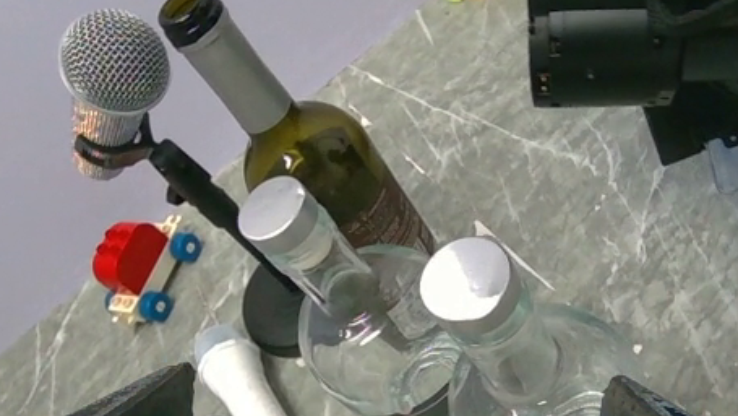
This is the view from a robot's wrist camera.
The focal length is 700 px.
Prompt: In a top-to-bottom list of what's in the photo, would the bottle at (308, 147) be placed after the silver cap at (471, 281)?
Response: No.

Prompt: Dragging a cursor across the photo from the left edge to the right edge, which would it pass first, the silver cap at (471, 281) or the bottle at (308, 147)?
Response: The bottle.

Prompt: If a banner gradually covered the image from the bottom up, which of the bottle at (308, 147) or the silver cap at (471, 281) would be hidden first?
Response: The silver cap.

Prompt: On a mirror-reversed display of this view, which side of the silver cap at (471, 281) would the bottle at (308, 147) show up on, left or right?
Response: Right.

